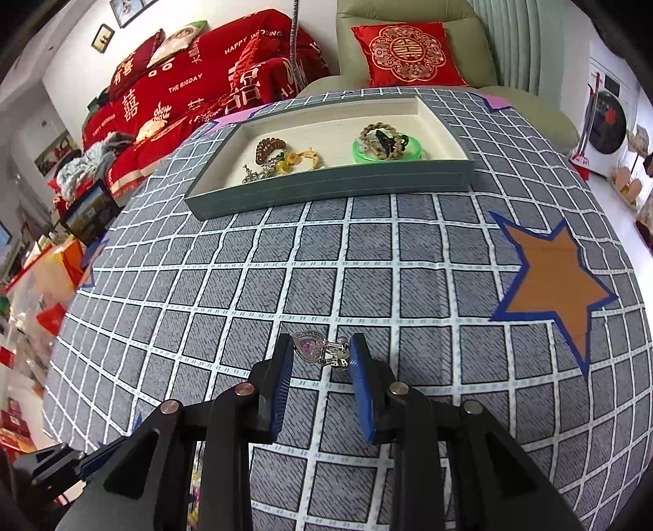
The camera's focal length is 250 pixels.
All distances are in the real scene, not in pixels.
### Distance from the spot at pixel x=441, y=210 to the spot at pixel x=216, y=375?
21 cm.

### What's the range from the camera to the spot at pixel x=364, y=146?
23 cm.

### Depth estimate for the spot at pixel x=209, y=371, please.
15 cm.

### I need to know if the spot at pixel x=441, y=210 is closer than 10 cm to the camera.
No.

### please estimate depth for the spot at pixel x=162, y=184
35 cm.

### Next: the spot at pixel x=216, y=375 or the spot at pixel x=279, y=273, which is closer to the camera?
The spot at pixel x=216, y=375.

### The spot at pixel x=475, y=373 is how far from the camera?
12 cm.

